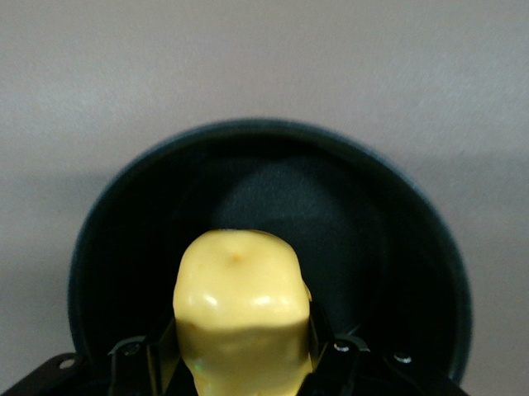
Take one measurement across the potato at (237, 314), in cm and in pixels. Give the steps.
Real size ≈ 5.8 cm
Edges: (175, 320), (309, 308)
Size in the image = √((309 − 175)² + (320 − 308)²) = 135 px
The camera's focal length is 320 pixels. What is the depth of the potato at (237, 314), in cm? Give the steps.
Depth = focal length × real size / size in the image = 320 × 5.8 / 135 = 13.7 cm
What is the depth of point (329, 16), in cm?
19.4
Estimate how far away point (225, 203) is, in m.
0.207
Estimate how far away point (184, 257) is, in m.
0.149
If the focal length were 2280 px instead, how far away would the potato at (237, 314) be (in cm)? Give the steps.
Depth = focal length × real size / size in the image = 2280 × 5.8 / 135 = 98.0 cm
